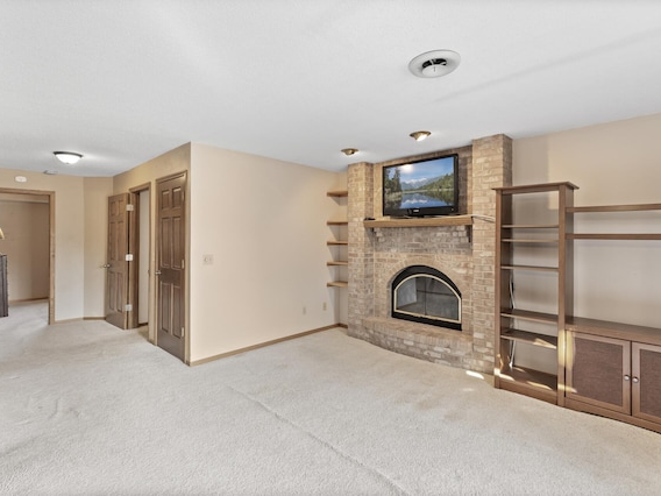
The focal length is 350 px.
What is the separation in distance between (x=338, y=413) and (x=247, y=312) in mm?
1957

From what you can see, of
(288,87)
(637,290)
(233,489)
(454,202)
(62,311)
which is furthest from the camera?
(62,311)

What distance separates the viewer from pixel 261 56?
1992mm

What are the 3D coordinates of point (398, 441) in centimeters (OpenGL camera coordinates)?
(46, -130, -236)

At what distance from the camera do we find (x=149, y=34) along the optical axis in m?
1.78

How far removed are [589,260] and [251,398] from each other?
320cm

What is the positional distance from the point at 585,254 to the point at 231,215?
3.62 m

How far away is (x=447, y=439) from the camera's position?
7.81 feet

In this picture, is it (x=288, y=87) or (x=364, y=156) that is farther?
(x=364, y=156)

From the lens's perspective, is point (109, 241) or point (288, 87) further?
point (109, 241)

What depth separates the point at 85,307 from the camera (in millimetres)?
5884

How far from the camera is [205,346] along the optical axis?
3.93 metres

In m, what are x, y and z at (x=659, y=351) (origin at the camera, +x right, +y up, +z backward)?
(2.32, -0.73, -2.44)

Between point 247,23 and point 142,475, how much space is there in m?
2.50

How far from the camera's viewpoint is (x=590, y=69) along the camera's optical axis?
6.97 feet

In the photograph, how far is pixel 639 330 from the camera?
2.66 m

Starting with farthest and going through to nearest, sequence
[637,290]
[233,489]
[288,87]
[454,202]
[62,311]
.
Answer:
[62,311] → [454,202] → [637,290] → [288,87] → [233,489]

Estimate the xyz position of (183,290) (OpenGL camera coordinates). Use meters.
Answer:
(-1.61, -0.47, -3.92)

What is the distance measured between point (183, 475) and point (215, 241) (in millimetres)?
2442

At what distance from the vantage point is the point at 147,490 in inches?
76.0

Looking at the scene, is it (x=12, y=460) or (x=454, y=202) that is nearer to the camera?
(x=12, y=460)

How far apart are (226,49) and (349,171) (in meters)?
3.06

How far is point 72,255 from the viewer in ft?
19.0
